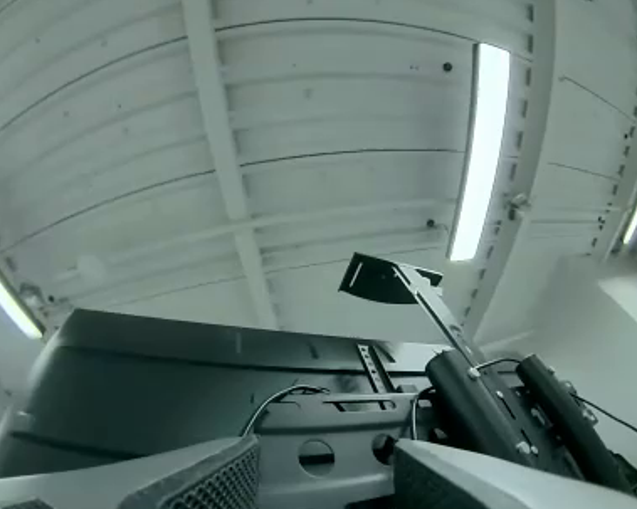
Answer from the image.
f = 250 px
(1) Of the two, the mount bracket seen at (325, 464) and pixel (417, 190), which one is farther back?
Solution: Pixel (417, 190).
(2) So how far away from us is pixel (362, 168) in this picture? Answer in m.
Solution: 1.56m.
(3) Determine whether pixel (479, 133) is located at a distance greater than 0.64m from the camera. Return a boolean.
Solution: True
(4) need distance the mount bracket seen at (325, 464) to pixel (417, 190)
Answer in m.
Solution: 1.74m.
(5) What is the depth value of pixel (426, 392)? Answer in m.
Solution: 0.25m.
